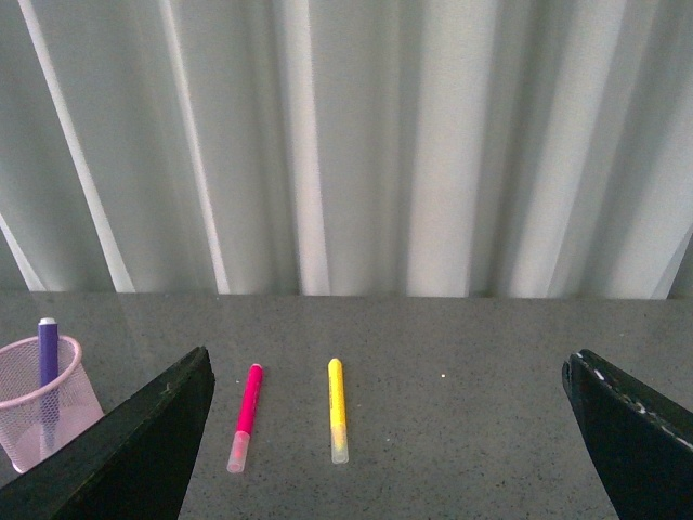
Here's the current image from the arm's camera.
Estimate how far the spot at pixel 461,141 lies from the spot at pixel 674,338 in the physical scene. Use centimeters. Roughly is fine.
38 centimeters.
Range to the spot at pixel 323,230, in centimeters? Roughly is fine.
60 centimeters.
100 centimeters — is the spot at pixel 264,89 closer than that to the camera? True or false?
True.
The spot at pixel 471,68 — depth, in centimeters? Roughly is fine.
48 centimeters.
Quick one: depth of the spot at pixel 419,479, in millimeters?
385 millimeters.
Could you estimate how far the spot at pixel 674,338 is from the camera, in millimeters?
553 millimeters.
